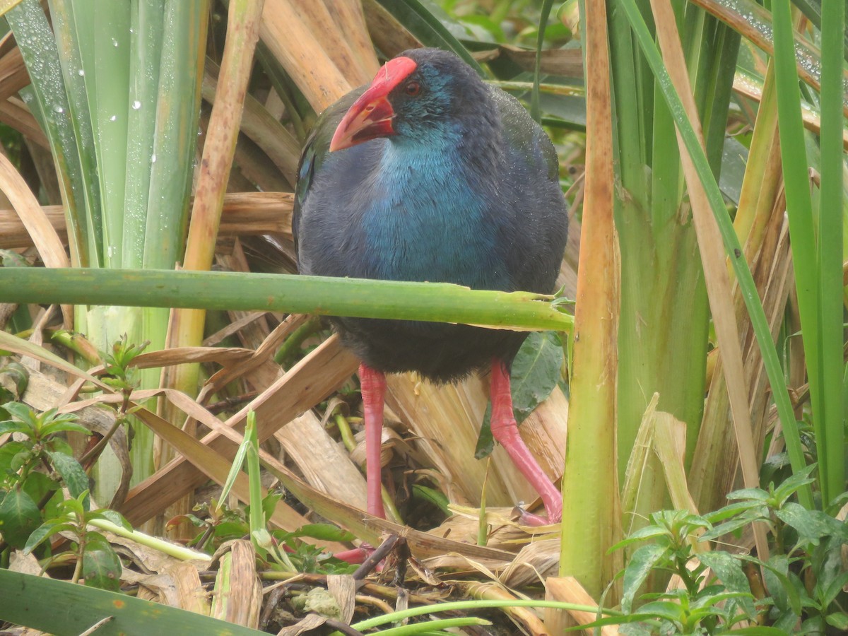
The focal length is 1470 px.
- Distance of the dry brown leaf at 266,416 from the lens?
- 77.4 cm.
